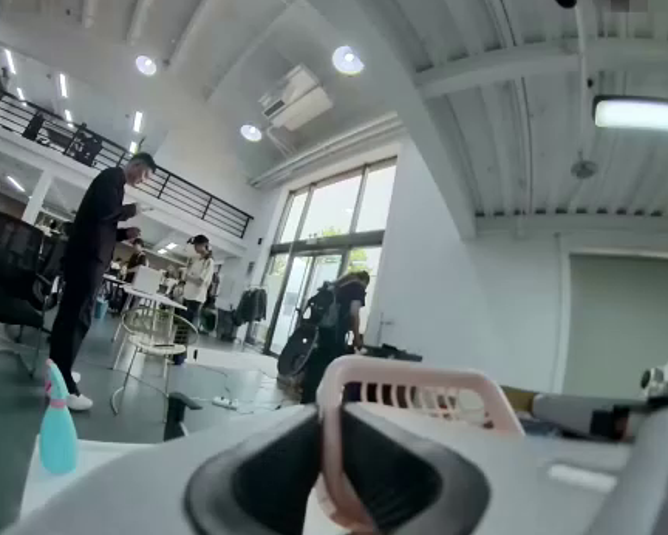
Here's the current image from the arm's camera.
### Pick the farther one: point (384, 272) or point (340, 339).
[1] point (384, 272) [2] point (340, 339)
1

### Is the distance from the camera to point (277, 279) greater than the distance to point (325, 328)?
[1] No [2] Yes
2

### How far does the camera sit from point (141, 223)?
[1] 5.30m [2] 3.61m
1

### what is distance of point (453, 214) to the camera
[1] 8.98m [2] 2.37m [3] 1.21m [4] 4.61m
2

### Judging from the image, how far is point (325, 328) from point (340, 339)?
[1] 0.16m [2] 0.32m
1

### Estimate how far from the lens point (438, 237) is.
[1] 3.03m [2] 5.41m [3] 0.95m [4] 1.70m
1

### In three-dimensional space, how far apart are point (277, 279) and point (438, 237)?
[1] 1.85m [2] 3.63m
2

